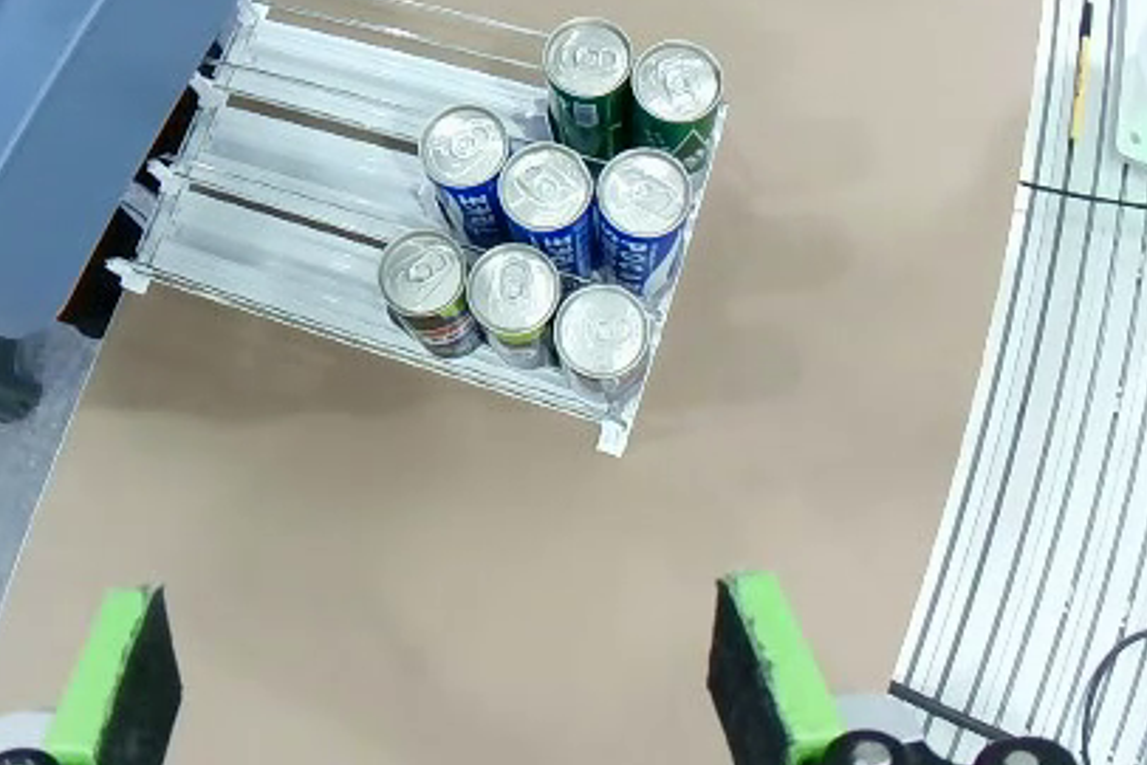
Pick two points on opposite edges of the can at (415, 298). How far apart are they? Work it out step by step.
Real span ≈ 4.4 cm
Edges: (387, 304), (464, 288)
Span in the image = √((464 - 387)² + (304 - 288)²) = 79 px
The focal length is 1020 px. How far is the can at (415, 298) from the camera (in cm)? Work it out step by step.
Depth = focal length · real span / span in the image = 1020 · 4.4 / 79 = 56.8 cm
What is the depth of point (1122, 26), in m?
0.788
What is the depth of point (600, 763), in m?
0.595
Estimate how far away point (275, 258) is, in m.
0.711
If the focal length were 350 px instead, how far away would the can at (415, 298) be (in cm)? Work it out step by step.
Depth = focal length · real span / span in the image = 350 · 4.4 / 79 = 19.5 cm
